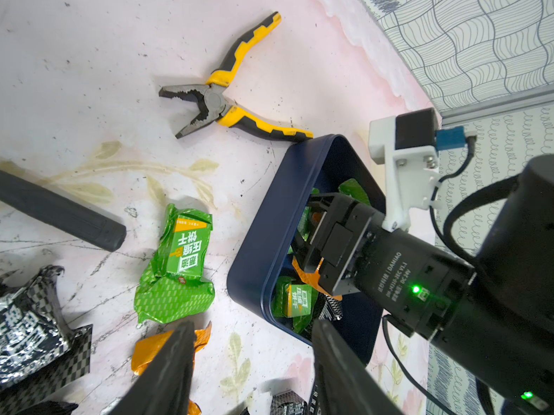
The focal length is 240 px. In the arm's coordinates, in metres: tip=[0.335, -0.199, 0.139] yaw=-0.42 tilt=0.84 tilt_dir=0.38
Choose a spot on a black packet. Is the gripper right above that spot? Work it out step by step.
Black packet: at (24, 335)
Spot straight below the gripper: (170, 285)
Gap right in the image ≈ -0.077 m
Gap up in the image ≈ -0.015 m
Image right, in the arm's axes = (cos(yaw), sin(yaw)) = (cos(-0.42), sin(-0.42)) = (0.913, -0.408)
Image up, in the arm's axes = (-sin(yaw), cos(yaw)) = (0.408, 0.913)
Move = gap right · image right + gap up · image up = -0.077 · (0.913, -0.408) + (-0.015) · (0.408, 0.913) = (-0.076, 0.018) m
New position = tip + move = (0.335, -0.199) + (-0.076, 0.018) = (0.259, -0.181) m
Length of the move = √((-0.076)² + 0.018²) = 0.078 m
Lined up (within 0.02 m)? 0.078 ≥ 0.02, so no
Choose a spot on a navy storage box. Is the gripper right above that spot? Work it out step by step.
Navy storage box: at (320, 162)
Spot straight below the gripper: (170, 285)
Gap right in the image ≈ 0.122 m
Gap up in the image ≈ 0.095 m
Image right, in the arm's axes = (cos(yaw), sin(yaw)) = (cos(-0.42), sin(-0.42)) = (0.913, -0.408)
Image up, in the arm's axes = (-sin(yaw), cos(yaw)) = (0.408, 0.913)
Move = gap right · image right + gap up · image up = 0.122 · (0.913, -0.408) + 0.095 · (0.408, 0.913) = (0.150, 0.037) m
New position = tip + move = (0.335, -0.199) + (0.150, 0.037) = (0.485, -0.162) m
Length of the move = √(0.150² + 0.037²) = 0.154 m
Lined up (within 0.02 m)? 0.154 ≥ 0.02, so no
